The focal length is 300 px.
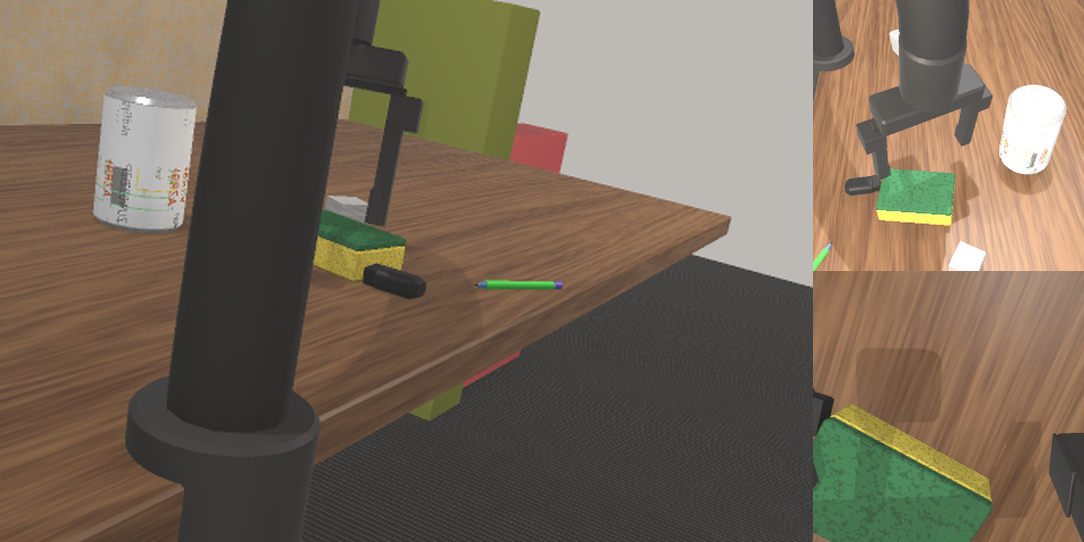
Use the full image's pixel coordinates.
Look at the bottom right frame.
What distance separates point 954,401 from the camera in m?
0.17

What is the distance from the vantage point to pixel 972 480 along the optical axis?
0.556 ft

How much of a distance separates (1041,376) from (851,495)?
0.12 metres

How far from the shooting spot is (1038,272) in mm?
154

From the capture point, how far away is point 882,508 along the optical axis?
15.9cm

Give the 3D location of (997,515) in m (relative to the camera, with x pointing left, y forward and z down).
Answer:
(-0.032, 0.192, 0.070)

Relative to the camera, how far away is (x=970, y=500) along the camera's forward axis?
0.507 ft

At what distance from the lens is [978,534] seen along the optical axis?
0.644ft

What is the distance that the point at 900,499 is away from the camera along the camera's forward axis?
0.16m

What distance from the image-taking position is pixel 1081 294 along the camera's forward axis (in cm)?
15.5

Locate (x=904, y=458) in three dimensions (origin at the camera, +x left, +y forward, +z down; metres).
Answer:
(0.021, 0.153, 0.026)

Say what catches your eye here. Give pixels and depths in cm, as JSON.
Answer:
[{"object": "sponge", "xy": [892, 497], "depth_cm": 15.7}]
